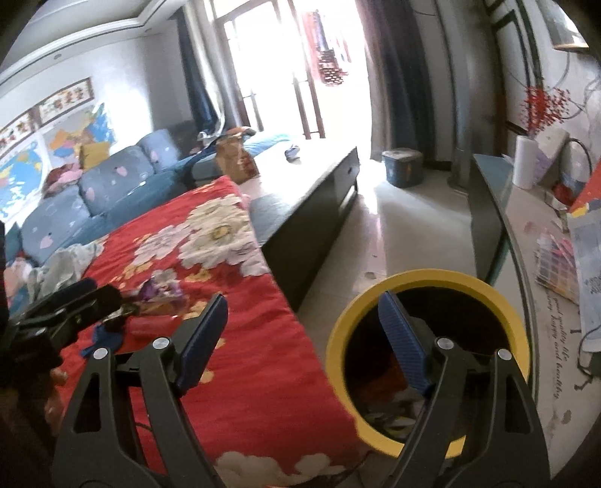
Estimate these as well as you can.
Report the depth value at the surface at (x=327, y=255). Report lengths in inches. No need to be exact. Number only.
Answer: 47
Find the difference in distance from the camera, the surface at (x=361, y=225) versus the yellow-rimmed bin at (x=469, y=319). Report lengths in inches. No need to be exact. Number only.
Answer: 43
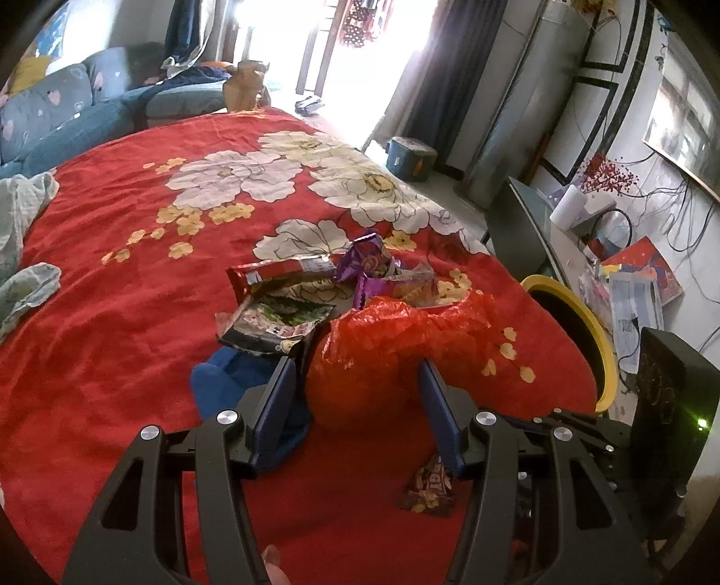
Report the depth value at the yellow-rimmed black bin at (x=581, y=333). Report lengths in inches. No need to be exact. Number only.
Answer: 16
